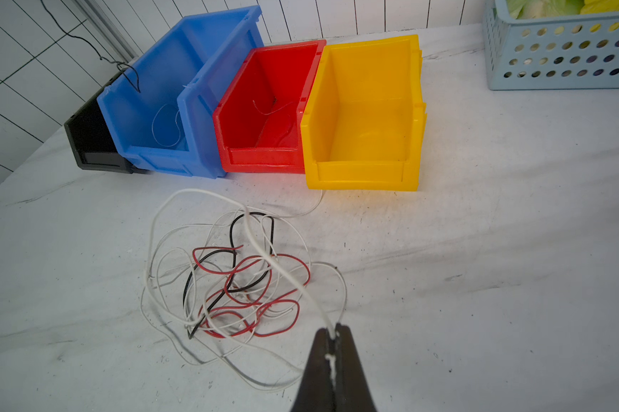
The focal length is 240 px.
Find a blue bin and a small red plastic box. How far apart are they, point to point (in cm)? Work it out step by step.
Blue bin: pixel (160, 124), depth ≈ 37.7 cm
Small red plastic box: pixel (257, 113), depth ≈ 37.0 cm
Gap in the image plane ≈ 15.6 cm
Depth gap = 37.7 - 37.0 = 0.7 cm
Straight-line distance = sqrt(gap in the image plane^2 + depth gap^2) = sqrt(15.6^2 + 0.7^2) = 15.6 cm
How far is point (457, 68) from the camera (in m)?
0.366
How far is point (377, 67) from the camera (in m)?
0.319
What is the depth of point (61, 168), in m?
0.459
